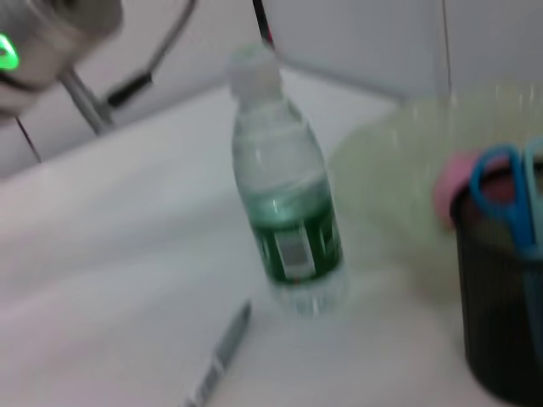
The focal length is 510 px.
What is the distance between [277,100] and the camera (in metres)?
0.303

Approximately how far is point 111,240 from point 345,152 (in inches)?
10.13

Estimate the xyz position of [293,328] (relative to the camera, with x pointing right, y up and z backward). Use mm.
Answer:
(11, -88, -366)

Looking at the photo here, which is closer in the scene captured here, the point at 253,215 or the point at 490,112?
the point at 253,215

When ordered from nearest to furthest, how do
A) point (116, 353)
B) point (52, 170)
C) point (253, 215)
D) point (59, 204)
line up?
point (253, 215) → point (116, 353) → point (59, 204) → point (52, 170)

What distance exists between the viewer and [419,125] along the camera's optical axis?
478mm

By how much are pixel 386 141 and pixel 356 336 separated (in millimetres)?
198

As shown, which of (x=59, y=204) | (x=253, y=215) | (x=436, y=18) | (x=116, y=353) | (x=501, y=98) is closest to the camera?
(x=253, y=215)

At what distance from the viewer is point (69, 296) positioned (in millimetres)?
465

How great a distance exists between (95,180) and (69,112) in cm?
17.1

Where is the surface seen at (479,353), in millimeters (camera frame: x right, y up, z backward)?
(110, -81, -281)

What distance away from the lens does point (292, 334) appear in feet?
1.186

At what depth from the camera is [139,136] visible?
75.2cm

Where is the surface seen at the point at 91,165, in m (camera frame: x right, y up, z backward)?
(-0.253, 0.053, -0.703)

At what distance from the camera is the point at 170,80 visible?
2.714 ft

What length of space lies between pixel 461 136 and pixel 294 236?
0.738 feet

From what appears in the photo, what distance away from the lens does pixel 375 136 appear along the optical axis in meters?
0.468

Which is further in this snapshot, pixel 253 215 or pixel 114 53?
pixel 114 53

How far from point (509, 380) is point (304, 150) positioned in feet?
0.553

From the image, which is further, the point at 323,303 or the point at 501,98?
the point at 501,98

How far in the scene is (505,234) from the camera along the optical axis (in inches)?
10.62

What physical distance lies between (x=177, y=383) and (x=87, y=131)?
54.9 cm

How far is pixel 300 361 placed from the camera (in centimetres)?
34.0
